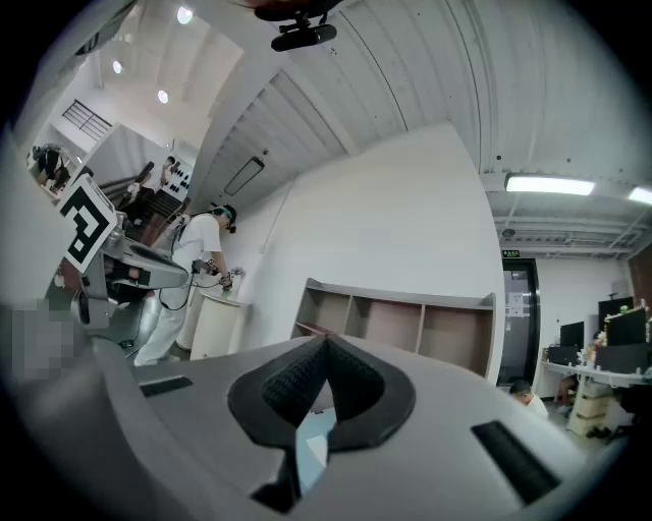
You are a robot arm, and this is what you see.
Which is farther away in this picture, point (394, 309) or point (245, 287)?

Point (245, 287) is the more distant one.

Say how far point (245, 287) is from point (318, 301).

Around 1.134 metres, point to point.

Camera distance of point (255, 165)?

About 1.756 metres.

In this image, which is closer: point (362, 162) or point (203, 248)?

It looks like point (203, 248) is nearer.

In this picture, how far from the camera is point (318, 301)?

0.979 metres, roughly.

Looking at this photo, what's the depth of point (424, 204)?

It's about 0.811 metres away.

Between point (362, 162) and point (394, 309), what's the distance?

About 1.392 metres apart.

